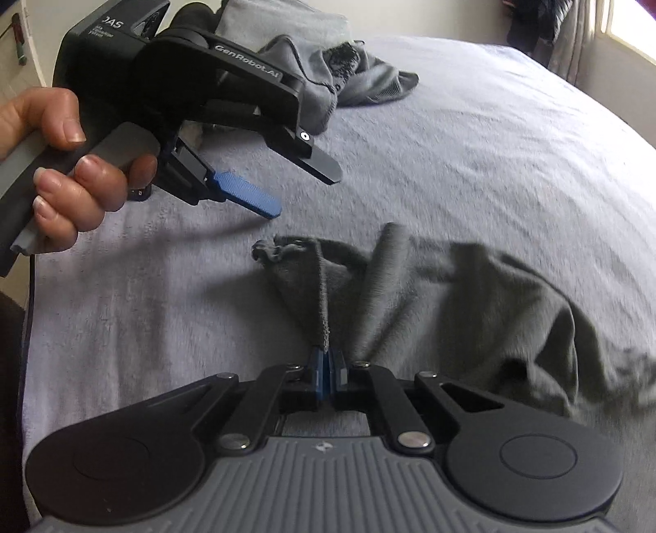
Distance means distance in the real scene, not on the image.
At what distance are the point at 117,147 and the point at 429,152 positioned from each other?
0.975ft

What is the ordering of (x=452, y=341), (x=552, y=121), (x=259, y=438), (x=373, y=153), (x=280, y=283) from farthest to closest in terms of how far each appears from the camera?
(x=552, y=121), (x=373, y=153), (x=280, y=283), (x=452, y=341), (x=259, y=438)

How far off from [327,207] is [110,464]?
0.758 ft

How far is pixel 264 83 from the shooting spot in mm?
120

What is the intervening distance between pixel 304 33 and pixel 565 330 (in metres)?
0.54

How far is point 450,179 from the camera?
0.889 ft

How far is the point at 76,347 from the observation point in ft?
0.55

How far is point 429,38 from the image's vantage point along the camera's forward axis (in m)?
0.86

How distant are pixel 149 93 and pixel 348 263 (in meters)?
0.15

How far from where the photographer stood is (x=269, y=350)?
0.17 meters

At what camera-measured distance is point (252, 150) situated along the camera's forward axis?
0.31 meters

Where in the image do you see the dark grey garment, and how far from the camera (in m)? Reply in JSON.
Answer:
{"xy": [443, 295], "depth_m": 0.165}

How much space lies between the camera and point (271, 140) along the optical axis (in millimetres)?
155

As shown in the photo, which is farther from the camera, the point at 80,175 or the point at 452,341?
the point at 452,341

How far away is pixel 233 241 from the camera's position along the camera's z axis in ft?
0.74

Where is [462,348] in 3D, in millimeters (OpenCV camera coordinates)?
(73, 37, 147)

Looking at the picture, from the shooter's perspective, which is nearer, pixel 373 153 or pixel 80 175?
pixel 80 175

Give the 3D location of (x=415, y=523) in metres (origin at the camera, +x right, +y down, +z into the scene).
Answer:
(0.014, 0.038, 0.035)
